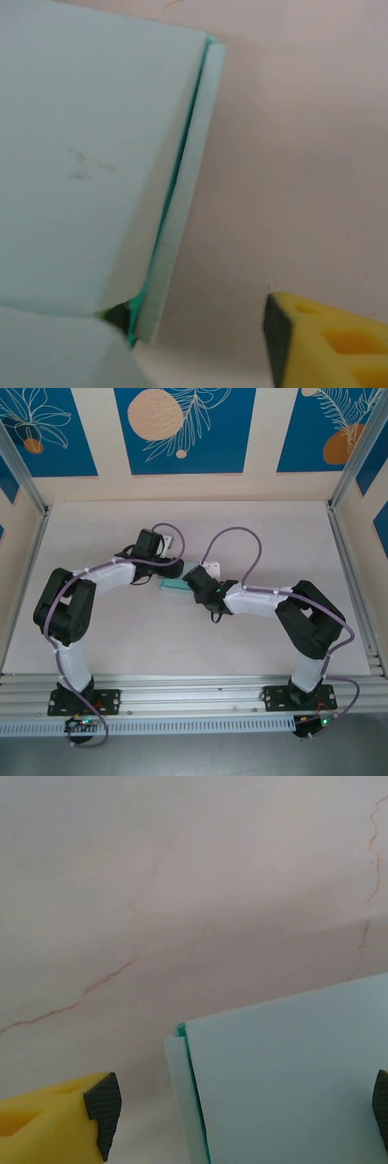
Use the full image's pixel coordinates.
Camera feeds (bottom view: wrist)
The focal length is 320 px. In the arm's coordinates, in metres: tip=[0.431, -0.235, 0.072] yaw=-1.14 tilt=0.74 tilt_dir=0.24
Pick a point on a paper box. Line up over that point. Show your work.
Paper box: at (347, 1043)
Going straight down, the gripper lands at: (241, 1084)
Offset right in the picture ≈ 0.038 m
Offset up in the picture ≈ 0.013 m
Picture right, in the arm's axes = (cos(yaw), sin(yaw)) = (cos(-1.14), sin(-1.14)) = (0.418, -0.909)
Picture up, in the arm's axes = (-sin(yaw), cos(yaw)) = (0.909, 0.418)
Move = offset right × picture right + offset up × picture up = 0.038 × (0.418, -0.909) + 0.013 × (0.909, 0.418) = (0.028, -0.029) m
Goal = tip + move = (0.431, -0.235) + (0.028, -0.029) = (0.459, -0.264) m
Length of the move = √(0.028² + (-0.029)²) = 0.040 m
Lined up before moving (within 0.02 m)? 0.040 ≥ 0.02, so no
